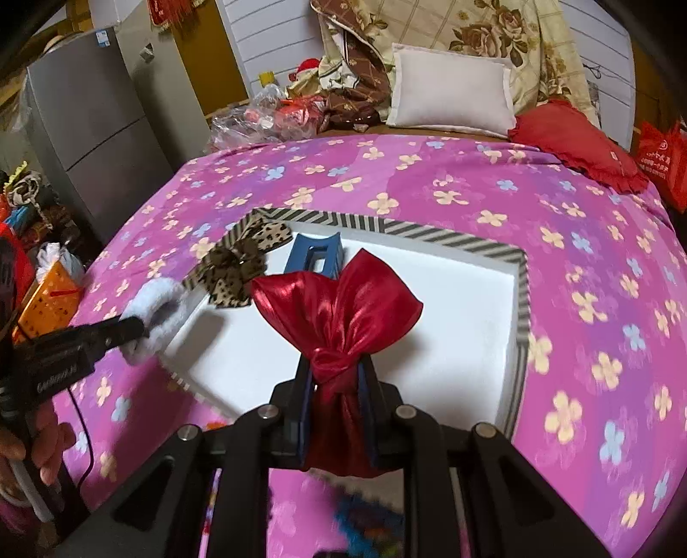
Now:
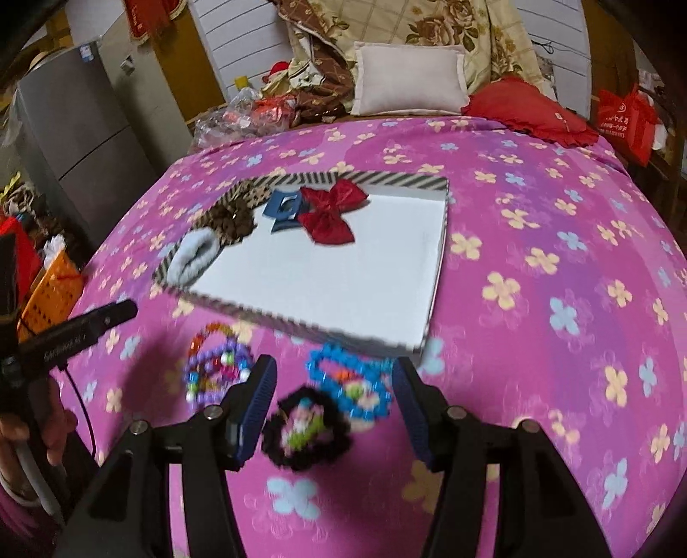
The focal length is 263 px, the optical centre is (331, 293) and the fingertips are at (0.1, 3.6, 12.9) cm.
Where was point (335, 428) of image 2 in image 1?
out of view
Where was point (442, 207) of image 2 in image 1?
[512, 285]
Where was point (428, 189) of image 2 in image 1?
[497, 260]
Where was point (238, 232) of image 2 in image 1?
[246, 291]
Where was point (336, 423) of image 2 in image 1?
out of view
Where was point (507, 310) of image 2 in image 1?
[564, 444]
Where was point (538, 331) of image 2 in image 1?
[587, 467]
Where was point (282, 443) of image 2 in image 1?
out of view
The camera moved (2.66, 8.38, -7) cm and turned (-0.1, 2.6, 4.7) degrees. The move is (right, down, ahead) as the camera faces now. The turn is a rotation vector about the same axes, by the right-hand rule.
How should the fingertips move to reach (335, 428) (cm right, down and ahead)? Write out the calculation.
Match in image 1: out of view, so can't triangulate
Depth ≈ 16.0 cm
Right of the camera ≈ 0.3 cm
Down from the camera ≈ 9.1 cm
Offset = (right, down, depth) - fingertips = (0.3, 9.1, 16.0) - (0.1, 3.6, 12.9) = (0.2, 5.5, 3.1) cm
Is that point where the fingertips would close? no
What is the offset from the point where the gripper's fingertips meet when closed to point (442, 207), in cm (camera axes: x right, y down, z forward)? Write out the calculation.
Match in image 1: (512, 285)
Lens distortion: too large to triangulate
Depth ≈ 28.9 cm
Right of the camera ≈ 13.6 cm
Down from the camera ≈ -10.6 cm
Offset = (right, down, depth) - fingertips = (13.6, -10.6, 28.9) - (0.1, 3.6, 12.9) = (13.5, -14.2, 16.0) cm
Is that point where the fingertips would close? no
